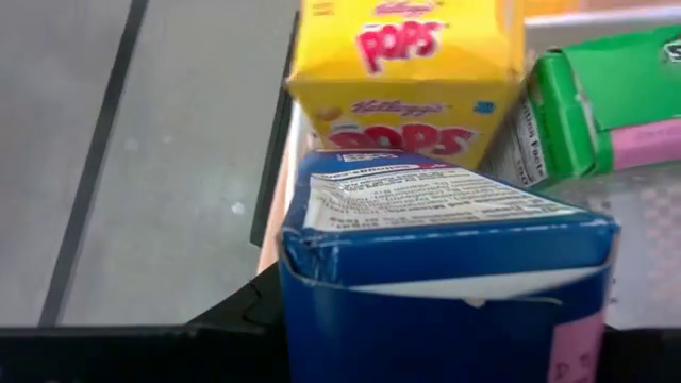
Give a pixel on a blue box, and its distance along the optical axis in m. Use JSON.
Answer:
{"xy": [447, 265], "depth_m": 0.048}

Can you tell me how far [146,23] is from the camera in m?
1.284

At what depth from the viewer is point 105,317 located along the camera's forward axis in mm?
1152

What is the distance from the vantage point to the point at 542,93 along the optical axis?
0.408ft

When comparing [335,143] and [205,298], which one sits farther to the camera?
[205,298]

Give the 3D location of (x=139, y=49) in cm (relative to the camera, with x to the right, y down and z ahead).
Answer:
(-76.0, -54.4, 127.4)

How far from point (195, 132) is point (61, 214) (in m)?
0.594

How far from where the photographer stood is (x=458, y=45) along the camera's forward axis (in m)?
0.102

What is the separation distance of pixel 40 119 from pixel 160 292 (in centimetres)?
85.1

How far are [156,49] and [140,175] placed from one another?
47.1cm

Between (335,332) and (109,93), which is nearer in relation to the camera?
(335,332)

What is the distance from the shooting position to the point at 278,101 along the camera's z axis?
1138mm

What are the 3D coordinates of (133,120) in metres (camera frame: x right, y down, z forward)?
(-0.760, -0.269, 1.237)

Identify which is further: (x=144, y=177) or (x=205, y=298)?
(x=144, y=177)

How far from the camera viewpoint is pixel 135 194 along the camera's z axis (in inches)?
47.05

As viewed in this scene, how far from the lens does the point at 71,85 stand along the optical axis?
4.299 feet

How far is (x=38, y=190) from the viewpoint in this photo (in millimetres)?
1272

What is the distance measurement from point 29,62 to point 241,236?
1169 mm
